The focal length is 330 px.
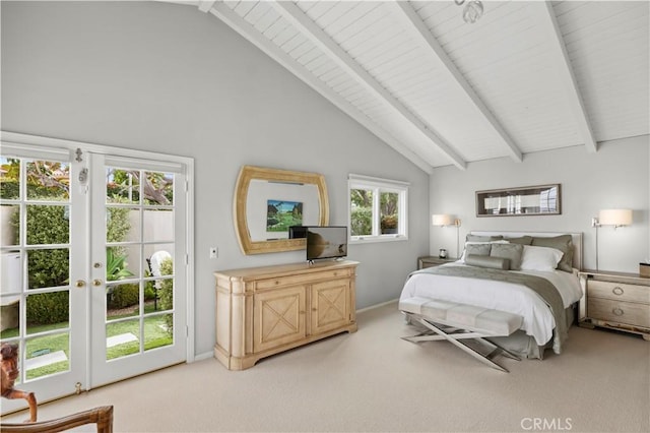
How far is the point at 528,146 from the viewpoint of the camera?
506cm

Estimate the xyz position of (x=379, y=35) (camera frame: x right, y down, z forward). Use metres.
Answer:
(0.56, -1.86, 3.35)

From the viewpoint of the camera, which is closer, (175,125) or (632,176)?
(175,125)

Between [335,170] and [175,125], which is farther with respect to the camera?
[335,170]

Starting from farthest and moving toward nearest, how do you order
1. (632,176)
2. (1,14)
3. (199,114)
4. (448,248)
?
(448,248), (632,176), (199,114), (1,14)

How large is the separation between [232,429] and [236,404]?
1.02 ft

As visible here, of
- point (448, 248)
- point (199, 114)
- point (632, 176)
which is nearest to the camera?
point (199, 114)

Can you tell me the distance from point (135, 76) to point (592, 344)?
5.49m

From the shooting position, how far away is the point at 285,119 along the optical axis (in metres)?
4.04

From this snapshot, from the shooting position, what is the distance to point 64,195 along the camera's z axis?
103 inches

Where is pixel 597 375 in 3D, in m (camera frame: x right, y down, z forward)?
(2.45, 1.43, 2.93)

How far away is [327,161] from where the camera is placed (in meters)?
4.52

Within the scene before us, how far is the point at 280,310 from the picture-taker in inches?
134

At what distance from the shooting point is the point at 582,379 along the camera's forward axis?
2.86 metres

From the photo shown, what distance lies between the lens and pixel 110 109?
2.80m

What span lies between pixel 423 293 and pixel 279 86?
10.1 feet

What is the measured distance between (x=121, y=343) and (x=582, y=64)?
17.0ft

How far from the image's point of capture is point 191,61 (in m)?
3.27

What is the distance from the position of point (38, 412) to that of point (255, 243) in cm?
218

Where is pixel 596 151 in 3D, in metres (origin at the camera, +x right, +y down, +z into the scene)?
(3.84, -0.91, 4.61)

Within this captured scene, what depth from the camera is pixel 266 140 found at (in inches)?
151

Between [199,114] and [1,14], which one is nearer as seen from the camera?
[1,14]

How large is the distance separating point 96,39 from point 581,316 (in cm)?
617
